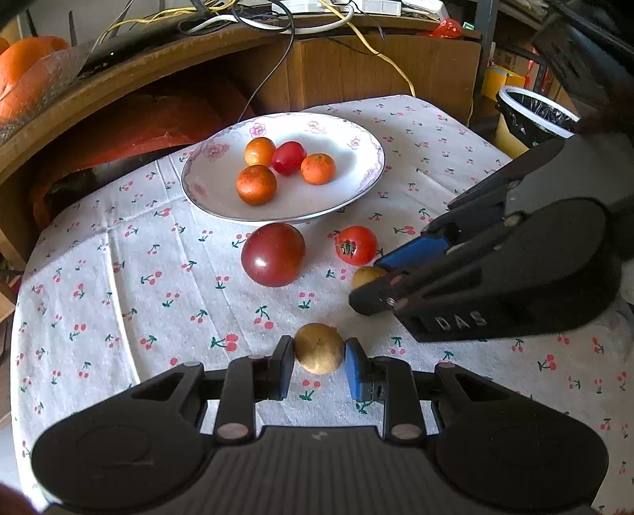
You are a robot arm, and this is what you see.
How far would I have to move to get from pixel column 162, row 155 to pixel column 184, row 123 in a straight line (millimetres)? Roughly is fine.
Answer: 48 mm
From the camera, how far is pixel column 184, row 123 (millimetres)? Roughly is fine.
Answer: 302 mm
Tell me the distance from the viewpoint to pixel column 469, row 335. (Unit: millimetres) Roughly is fine.
Answer: 88 mm
need distance pixel column 362, row 115 to pixel column 469, row 335
(Unit: millimetres) Roughly is fine.
Answer: 340 mm
At what distance from the camera does pixel column 362, row 115 appear (millimetres)? Roughly is fine.
Answer: 341 mm
Check: pixel column 205, row 222 nearer than 500 mm to camera? (yes/no)
Answer: yes
How much distance separates the camera from pixel column 162, row 155 (millimetres)? Roughly is fine.
Answer: 307 mm
Estimate the camera's range to pixel column 229, row 329. (Unit: millimetres) Roughly is fine.
Answer: 180 mm
